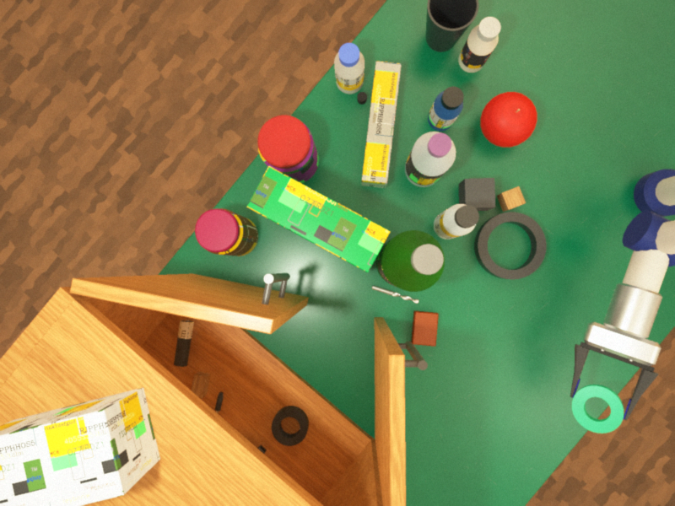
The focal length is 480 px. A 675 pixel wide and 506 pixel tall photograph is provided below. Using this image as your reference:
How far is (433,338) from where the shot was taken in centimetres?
74.6

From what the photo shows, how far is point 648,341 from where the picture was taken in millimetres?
615

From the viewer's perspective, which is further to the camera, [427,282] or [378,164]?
[378,164]

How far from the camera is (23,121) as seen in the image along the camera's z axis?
1681 mm

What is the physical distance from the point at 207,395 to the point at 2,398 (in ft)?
1.122

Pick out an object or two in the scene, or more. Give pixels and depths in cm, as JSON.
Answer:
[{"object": "jar", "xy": [288, 148], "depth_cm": 65.5}, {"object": "battery", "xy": [183, 343], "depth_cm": 74.1}, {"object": "bottle", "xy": [445, 109], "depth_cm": 69.3}, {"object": "box", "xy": [380, 124], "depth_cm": 73.2}]

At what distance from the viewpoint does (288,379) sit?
754 mm

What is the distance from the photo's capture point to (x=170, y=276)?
66.0cm

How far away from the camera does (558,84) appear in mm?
769

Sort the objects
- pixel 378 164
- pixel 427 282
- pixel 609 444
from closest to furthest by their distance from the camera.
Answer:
1. pixel 427 282
2. pixel 378 164
3. pixel 609 444

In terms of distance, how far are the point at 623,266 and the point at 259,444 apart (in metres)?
0.643

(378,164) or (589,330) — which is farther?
(378,164)

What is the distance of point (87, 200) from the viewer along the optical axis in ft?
5.459

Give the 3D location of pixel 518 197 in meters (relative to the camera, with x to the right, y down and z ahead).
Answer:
(0.281, -0.086, 0.738)

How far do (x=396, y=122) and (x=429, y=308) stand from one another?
30.7 cm

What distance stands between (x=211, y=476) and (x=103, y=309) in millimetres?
220

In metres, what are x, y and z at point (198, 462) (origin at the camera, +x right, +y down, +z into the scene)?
(-0.128, 0.193, 0.437)

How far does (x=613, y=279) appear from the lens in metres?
0.757
